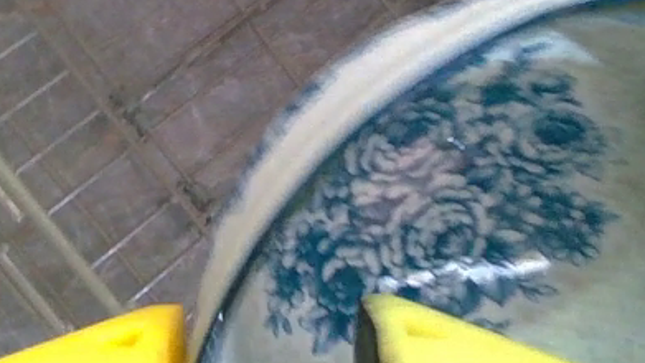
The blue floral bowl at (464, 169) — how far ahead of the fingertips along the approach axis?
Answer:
5 centimeters.
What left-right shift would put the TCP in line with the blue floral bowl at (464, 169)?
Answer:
Right: 4 centimeters.
